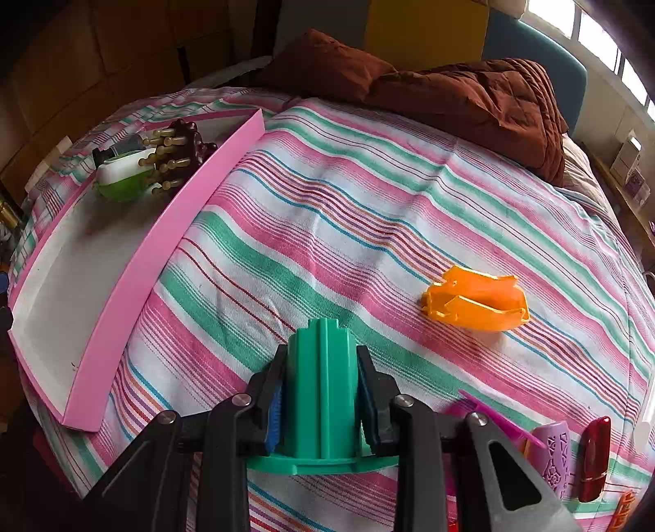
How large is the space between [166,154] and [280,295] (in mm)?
137

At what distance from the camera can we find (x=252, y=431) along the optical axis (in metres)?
0.068

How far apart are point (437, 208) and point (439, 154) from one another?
97mm

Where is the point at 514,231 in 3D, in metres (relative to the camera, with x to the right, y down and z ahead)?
(0.175, -0.049, 0.175)

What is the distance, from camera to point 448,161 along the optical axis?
21.5cm

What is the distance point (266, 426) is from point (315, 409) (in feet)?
0.075

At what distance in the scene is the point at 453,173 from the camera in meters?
0.207

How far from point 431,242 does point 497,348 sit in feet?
0.279

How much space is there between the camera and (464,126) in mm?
233

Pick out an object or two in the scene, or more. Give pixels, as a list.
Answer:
- purple patterned case (556,454)
- red lipstick-like tube (592,463)

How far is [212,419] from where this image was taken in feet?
0.218

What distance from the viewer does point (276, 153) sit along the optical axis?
19.7 cm

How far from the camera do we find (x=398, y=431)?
0.228 ft

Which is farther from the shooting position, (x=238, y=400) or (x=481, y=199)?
(x=481, y=199)

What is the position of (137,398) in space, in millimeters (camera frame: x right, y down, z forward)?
(-98, 60, 97)

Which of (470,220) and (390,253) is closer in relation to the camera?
(390,253)

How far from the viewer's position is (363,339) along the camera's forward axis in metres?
0.129

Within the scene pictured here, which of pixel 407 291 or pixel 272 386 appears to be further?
pixel 407 291
